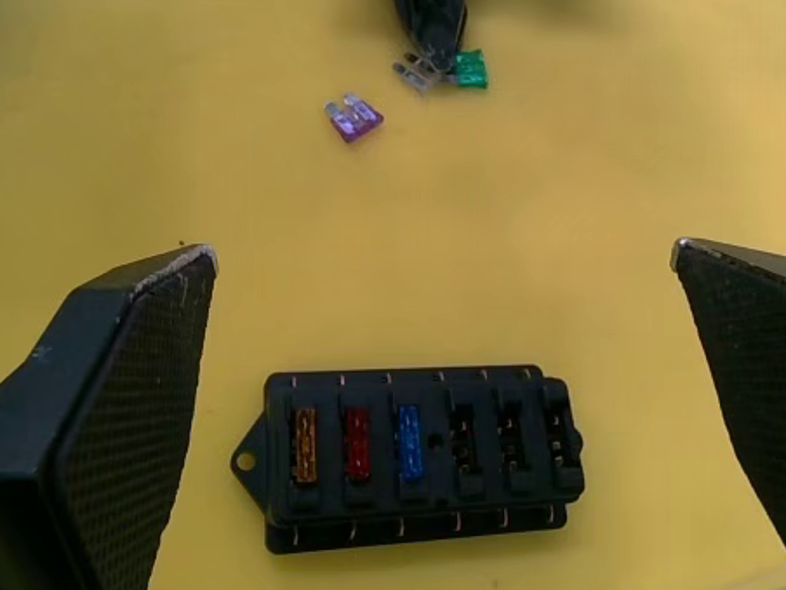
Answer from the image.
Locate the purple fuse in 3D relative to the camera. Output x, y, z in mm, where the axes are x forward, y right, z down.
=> (275, -13, -35)
